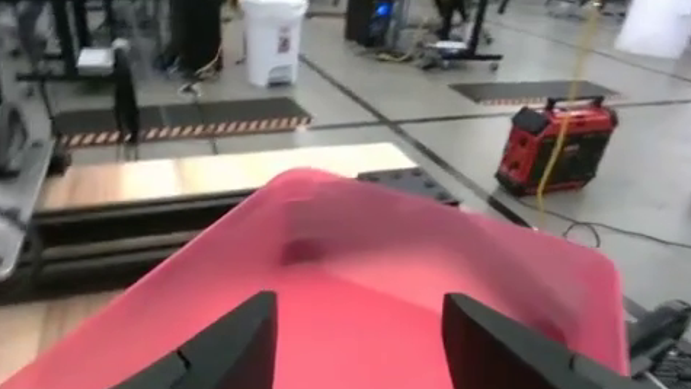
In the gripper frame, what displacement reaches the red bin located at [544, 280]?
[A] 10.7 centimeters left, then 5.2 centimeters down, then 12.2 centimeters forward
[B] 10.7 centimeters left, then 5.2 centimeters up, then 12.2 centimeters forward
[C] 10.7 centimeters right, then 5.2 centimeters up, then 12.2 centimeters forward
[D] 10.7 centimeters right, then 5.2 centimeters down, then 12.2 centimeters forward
D
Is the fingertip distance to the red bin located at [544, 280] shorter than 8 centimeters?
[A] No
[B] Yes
A
